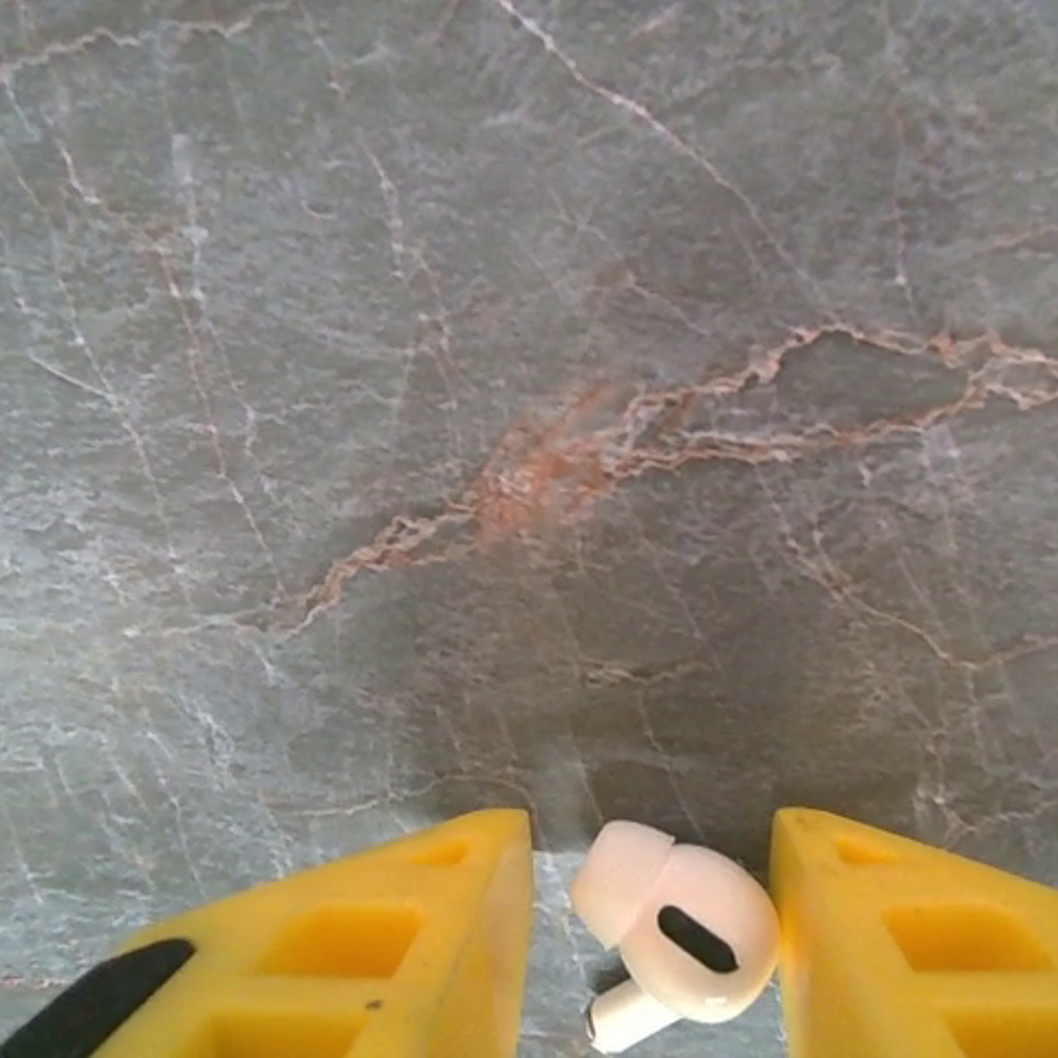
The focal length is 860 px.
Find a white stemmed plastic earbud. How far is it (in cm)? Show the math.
Position in the image: (691, 920)
Edge pixels: (664, 834), (688, 1017)
Size in the image = sqrt((688 - 664)^2 + (1017 - 834)^2) = 185 px
Physical size: about 1.8 cm
Distance from the camera = focal length * physical size / size in the image = 860 * 1.8 / 185 = 8.4 cm
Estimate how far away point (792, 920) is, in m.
0.081
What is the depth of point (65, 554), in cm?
9.6
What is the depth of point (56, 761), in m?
0.106
